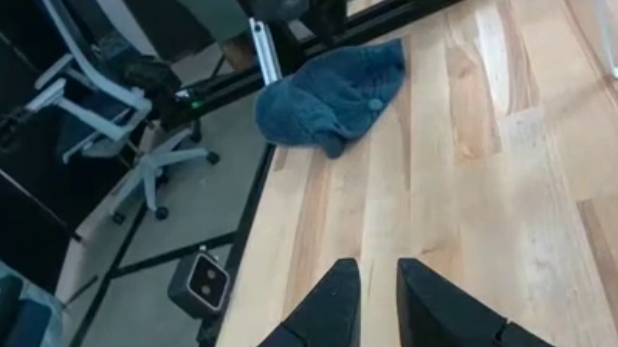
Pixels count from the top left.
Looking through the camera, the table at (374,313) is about 15.1 in away.
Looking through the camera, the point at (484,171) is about 17.0 in away.
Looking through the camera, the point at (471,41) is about 23.4 in away.
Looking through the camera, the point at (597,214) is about 13.4 in away.
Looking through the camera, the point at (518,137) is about 17.3 in away.
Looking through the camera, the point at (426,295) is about 3.4 in away.
